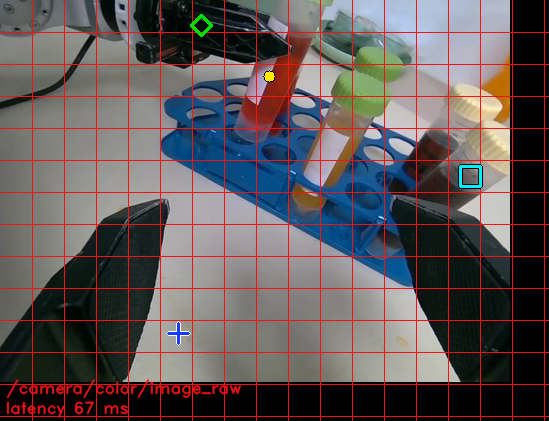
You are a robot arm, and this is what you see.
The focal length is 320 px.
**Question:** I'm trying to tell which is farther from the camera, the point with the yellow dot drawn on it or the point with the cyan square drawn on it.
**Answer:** point with the yellow dot drawn on it

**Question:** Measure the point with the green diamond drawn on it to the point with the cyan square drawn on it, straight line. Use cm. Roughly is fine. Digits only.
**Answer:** 18

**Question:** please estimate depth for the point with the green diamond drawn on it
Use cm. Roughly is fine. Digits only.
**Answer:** 19

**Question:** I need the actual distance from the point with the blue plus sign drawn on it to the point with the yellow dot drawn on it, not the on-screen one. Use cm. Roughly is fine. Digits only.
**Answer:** 17

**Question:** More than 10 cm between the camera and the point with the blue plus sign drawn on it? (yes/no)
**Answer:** Yes.

